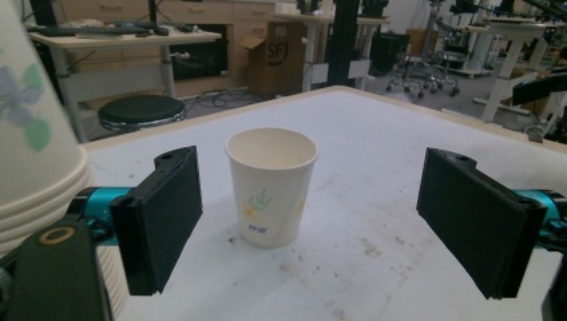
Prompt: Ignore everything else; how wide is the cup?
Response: 56 mm

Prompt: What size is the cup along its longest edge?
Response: 99 mm

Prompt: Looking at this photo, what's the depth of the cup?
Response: 198 mm

